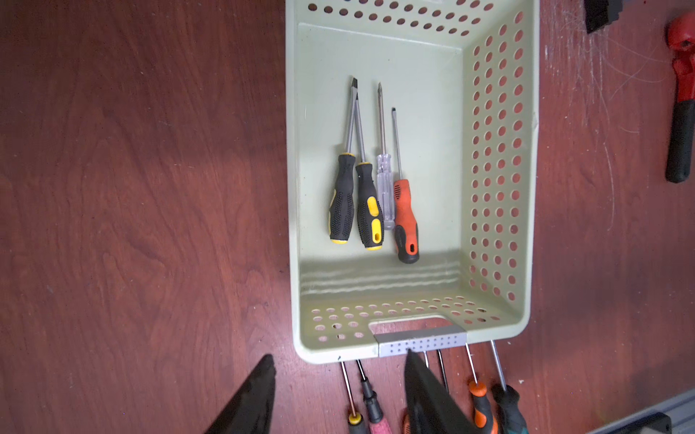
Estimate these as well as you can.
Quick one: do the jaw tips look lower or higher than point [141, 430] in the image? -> Higher
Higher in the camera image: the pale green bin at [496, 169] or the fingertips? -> The pale green bin at [496, 169]
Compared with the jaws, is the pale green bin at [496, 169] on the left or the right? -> Right
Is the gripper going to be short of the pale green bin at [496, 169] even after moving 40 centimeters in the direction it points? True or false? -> False
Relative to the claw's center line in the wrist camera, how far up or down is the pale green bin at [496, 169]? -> 1.9 centimeters up
